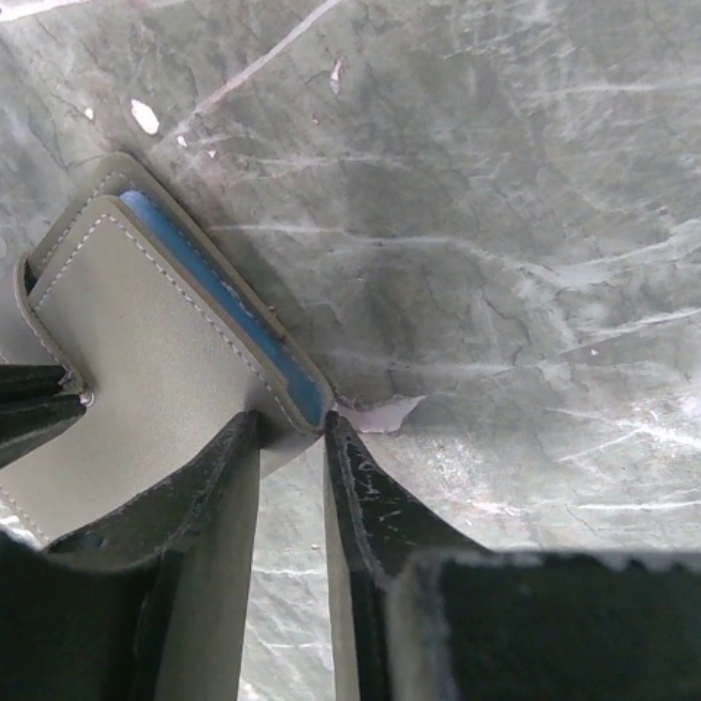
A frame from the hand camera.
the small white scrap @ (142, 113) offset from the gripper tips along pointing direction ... 51 millimetres
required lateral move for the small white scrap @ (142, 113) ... left
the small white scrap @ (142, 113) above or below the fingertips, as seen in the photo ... above
